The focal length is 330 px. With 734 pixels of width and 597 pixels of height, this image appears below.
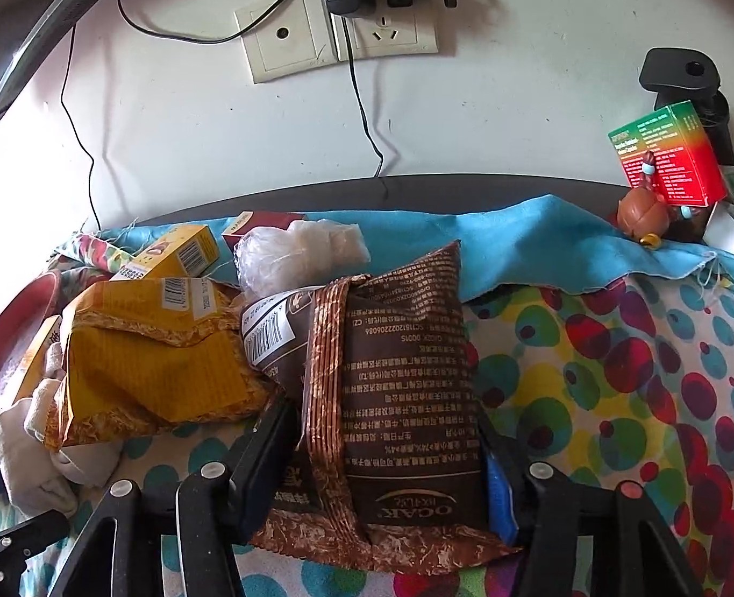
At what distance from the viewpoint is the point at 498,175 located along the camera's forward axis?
284 mm

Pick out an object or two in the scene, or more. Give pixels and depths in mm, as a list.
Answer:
- brown packet (404, 385): 90 mm

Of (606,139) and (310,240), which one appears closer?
(310,240)

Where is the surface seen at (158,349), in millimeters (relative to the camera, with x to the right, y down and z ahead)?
(-106, 24, 142)

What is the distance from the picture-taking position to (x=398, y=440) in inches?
3.24

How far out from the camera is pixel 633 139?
18.1 cm

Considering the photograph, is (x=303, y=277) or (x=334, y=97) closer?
(x=303, y=277)

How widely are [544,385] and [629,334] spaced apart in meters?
0.061

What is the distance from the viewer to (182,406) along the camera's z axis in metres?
0.131

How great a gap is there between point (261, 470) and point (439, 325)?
0.220ft

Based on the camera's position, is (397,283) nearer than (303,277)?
Yes

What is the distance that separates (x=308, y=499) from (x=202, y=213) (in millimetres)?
348

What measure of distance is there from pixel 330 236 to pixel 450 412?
11.9 centimetres

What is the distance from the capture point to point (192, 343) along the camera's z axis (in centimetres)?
15.3

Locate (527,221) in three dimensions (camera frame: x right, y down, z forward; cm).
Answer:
(9.2, -4.5, 17.1)

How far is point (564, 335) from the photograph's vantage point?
140 millimetres

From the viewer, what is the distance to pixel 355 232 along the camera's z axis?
184mm

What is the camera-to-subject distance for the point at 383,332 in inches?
3.91
